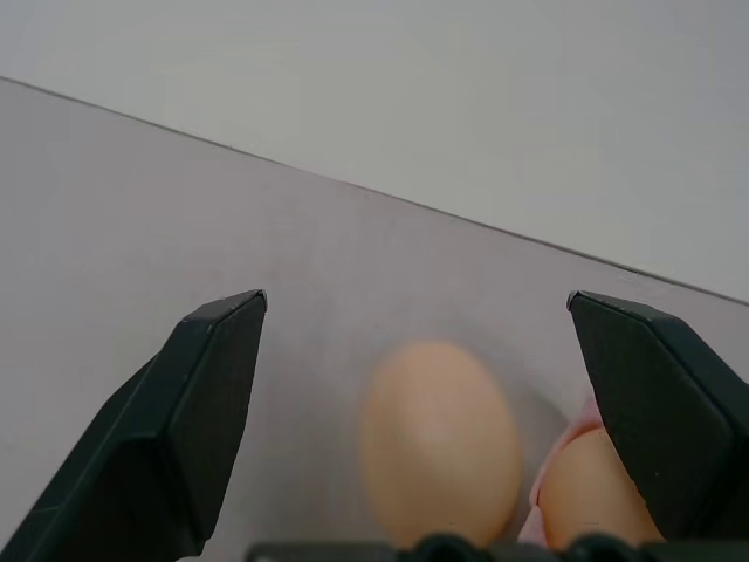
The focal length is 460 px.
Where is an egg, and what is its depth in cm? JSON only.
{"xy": [440, 441], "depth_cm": 9.9}
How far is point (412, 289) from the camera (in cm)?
15.3
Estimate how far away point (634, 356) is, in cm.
7.8
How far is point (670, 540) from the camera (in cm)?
6.9
